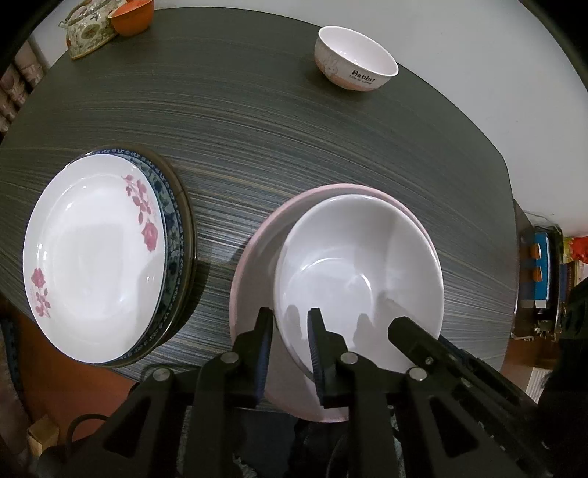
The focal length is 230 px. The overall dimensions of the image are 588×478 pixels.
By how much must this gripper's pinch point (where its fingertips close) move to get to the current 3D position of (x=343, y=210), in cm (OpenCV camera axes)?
(3.1, -6.0, 0.5)

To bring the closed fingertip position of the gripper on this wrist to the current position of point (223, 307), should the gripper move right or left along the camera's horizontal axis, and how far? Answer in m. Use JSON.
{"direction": "left", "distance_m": 0.060}

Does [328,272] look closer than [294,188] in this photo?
Yes

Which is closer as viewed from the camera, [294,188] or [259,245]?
[259,245]

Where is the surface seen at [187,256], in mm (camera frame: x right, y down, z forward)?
(-79, 3, 156)

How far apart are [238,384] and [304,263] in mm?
104

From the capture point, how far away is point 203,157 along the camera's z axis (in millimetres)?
191

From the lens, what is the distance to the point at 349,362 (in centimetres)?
7.3

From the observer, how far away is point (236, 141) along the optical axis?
201 millimetres

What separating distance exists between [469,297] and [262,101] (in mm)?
400

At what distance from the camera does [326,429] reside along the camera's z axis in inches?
8.22

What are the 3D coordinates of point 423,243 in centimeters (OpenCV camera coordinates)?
(9.0, -0.6, 13.9)

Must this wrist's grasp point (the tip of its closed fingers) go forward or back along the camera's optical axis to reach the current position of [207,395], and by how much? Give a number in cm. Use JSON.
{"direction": "back", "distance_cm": 7.5}

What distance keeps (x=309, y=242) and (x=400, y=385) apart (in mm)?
102

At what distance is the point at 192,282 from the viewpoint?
16.3 cm

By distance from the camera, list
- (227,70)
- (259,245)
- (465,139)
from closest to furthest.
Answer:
(259,245) < (227,70) < (465,139)

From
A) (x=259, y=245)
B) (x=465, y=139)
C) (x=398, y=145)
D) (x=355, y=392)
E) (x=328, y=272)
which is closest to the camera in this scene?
(x=355, y=392)

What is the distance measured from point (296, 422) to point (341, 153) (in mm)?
307

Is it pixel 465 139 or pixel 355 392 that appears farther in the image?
pixel 465 139

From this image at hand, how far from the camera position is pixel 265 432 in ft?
0.623

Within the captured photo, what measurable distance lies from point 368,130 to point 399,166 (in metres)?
0.061

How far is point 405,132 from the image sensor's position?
0.873 feet

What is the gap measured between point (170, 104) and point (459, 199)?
423mm

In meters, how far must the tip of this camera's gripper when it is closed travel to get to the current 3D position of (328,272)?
0.049

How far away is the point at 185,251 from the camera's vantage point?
0.155m

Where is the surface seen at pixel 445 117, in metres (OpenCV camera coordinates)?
(0.300, -0.265, 0.309)

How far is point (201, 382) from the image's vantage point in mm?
61
